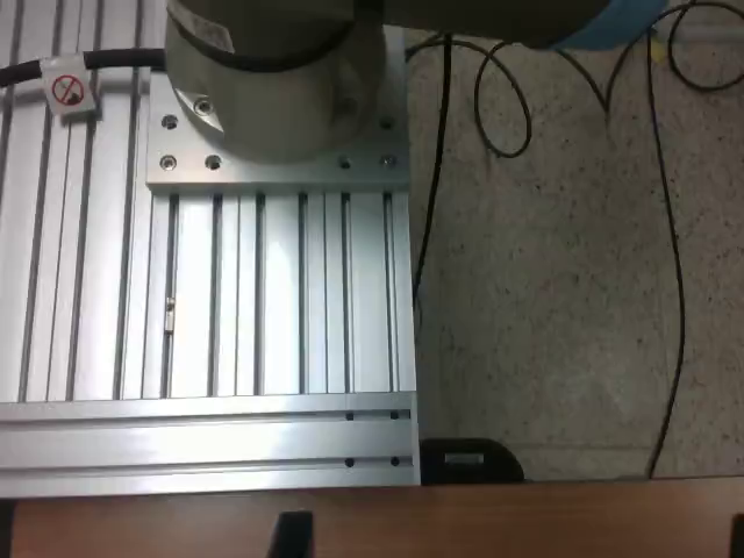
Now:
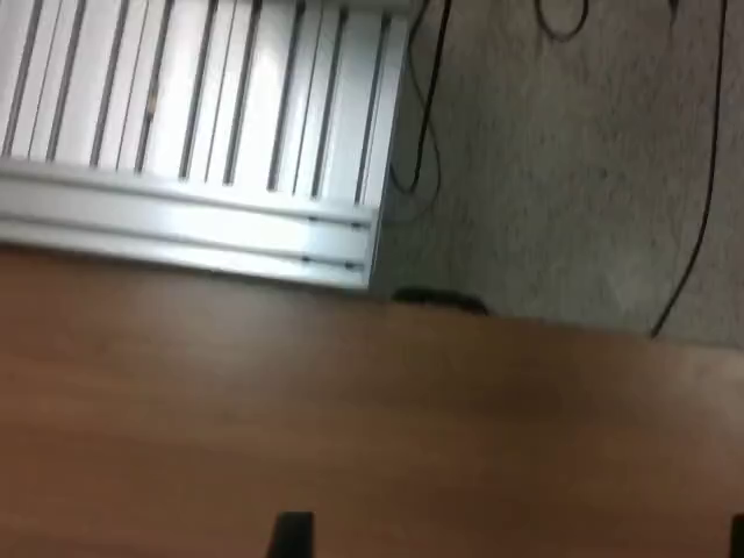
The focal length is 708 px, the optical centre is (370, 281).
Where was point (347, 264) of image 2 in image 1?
[393, 460]
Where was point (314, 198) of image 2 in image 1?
[348, 393]
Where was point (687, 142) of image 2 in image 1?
[648, 237]
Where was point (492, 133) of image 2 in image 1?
[461, 255]
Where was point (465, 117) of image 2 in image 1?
[433, 244]
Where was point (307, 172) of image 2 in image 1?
[337, 367]
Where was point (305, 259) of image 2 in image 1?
[348, 462]
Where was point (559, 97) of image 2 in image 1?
[518, 212]
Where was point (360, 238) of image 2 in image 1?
[403, 429]
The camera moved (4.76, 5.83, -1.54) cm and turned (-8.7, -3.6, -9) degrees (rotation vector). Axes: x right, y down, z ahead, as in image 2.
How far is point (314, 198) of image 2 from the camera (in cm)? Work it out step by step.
Match in image 1: (348, 393)
Lens distortion: small
With the camera's turn undone = (348, 393) rotated by (8.7, 3.6, 9) degrees = (384, 284)
Parallax in y = 284 - 198 = 86 px
Pixels from centre = 284 - 281 = 3 px
Depth = (focal length * move down - pixels from centre * move ahead) / parallax = (708 * 5.83 - 3 * (-1.54)) / 86 = (4127.64 - (-4.62)) / 86 = 4132.26 / 86 = 48.0 cm
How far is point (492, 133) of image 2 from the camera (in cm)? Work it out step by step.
Match in image 1: (461, 255)
Lens distortion: small
With the camera's turn undone = (461, 255) rotated by (8.7, 3.6, 9) degrees = (520, 164)
Parallax in y = 164 - 133 = 31 px
Pixels from centre = 164 - 281 = -117 px
Depth = (focal length * move down - pixels from centre * move ahead) / parallax = (708 * 5.83 - (-117) * (-1.54)) / 31 = (4127.64 - 180.18) / 31 = 3947.46 / 31 = 127.3 cm
